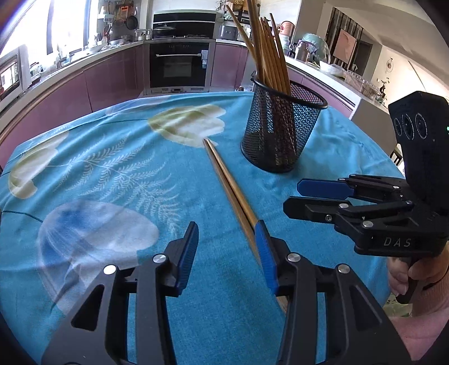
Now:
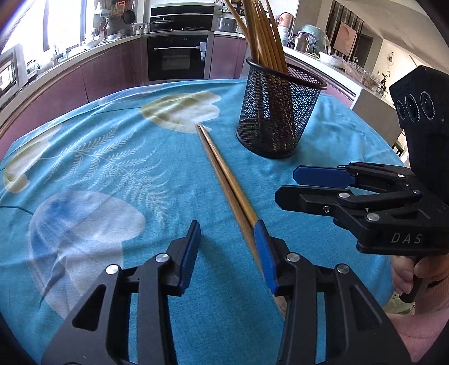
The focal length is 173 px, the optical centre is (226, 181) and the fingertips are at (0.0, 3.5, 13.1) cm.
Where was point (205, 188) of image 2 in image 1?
[213, 202]
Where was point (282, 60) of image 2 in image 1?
[286, 77]
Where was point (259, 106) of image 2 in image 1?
[263, 124]
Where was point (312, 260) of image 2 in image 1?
[313, 261]
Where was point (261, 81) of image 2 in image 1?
[266, 100]
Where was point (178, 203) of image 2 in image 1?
[189, 215]
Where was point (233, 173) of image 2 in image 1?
[240, 187]
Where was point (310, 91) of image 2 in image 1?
[312, 110]
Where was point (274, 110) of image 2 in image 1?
[277, 128]
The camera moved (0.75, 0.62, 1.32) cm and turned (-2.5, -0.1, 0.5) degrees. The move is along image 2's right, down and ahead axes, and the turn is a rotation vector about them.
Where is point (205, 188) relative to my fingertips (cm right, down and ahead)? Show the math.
Match in image 1: (213, 202)
Lens distortion: small
With the camera's turn undone = (213, 202) rotated by (2.5, 0.1, -0.5) degrees = (214, 194)
Disparity in x = 214 - 205 = 9 px, too small to triangulate
Depth by eye: about 15.5 cm
Right of the camera = (x - centre x) * depth / focal length = (205 - 226) * 15.5 / 173 = -1.9 cm
Down from the camera = (y - centre y) * depth / focal length = (188 - 181) * 15.5 / 173 = 0.6 cm
Offset = (right, down, depth) - fingertips = (-1.9, 0.6, 15.5) - (0.0, 3.5, 13.1) = (-1.9, -2.9, 2.4) cm
Is that point where the fingertips would close? no
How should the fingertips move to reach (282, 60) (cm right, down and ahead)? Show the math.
Match in image 1: (286, 77)
Lens distortion: too large to triangulate
Depth by eye: about 16.6 cm
Right of the camera: about 7.0 cm
Down from the camera: about -14.8 cm
Offset = (right, down, depth) - fingertips = (7.0, -14.8, 16.6) - (0.0, 3.5, 13.1) = (7.0, -18.3, 3.5) cm
Is that point where the fingertips would close? no
